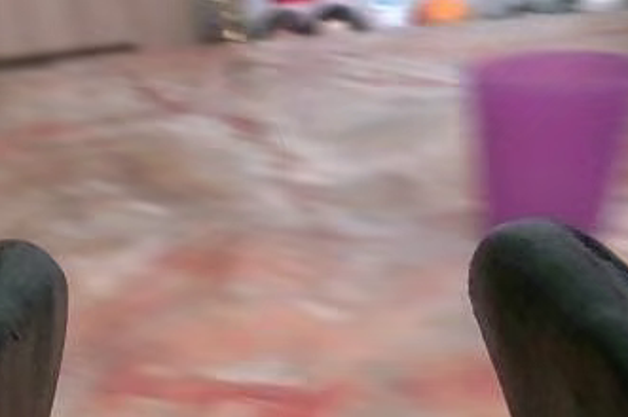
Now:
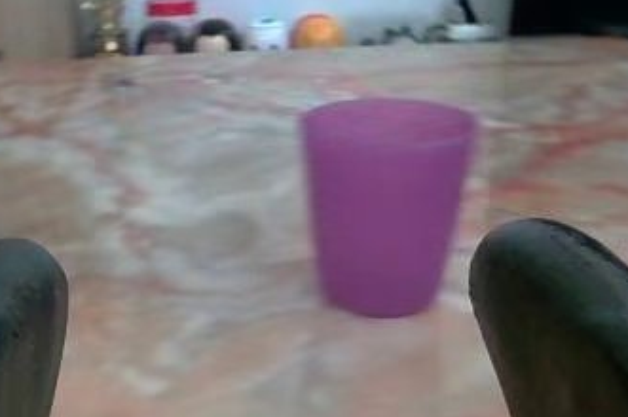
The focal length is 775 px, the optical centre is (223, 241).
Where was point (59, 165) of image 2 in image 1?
[212, 138]
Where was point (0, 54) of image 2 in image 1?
[133, 45]
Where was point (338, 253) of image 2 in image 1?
[504, 193]
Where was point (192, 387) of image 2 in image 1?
[371, 315]
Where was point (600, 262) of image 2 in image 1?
on the gripper
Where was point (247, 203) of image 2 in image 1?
[398, 163]
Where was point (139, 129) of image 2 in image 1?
[282, 104]
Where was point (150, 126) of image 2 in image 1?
[292, 100]
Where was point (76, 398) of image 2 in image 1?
[265, 324]
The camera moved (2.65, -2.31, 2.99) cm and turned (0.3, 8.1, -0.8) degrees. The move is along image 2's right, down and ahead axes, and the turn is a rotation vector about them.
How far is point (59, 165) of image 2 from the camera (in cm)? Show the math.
In image 1: (212, 138)
Lens distortion: small
Without the rotation = (212, 138) rotated by (-0.3, -8.1, 0.8) degrees = (103, 140)
Parallax in x = 103 - 59 = 44 px
Pixels from centre = 103 - 223 = -120 px
Depth = (focal length × move right - pixels from centre × move ahead) / parallax = (775 × 2.65 - (-120) × 2.99) / 44 = (2053.75 - (-358.8)) / 44 = 2412.55 / 44 = 54.8 cm
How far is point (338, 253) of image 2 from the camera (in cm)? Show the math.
In image 1: (504, 193)
Lens distortion: small
Without the rotation = (504, 193) rotated by (-0.3, -8.1, 0.8) degrees = (386, 202)
Parallax in y = 202 - 253 = -51 px
Pixels from centre = 202 - 241 = -39 px
Depth = (focal length × move down - pixels from centre × move ahead) / parallax = (775 × (-2.31) - (-39) × 2.99) / (-51) = (-1790.25 - (-116.61)) / (-51) = -1673.64 / (-51) = 32.8 cm
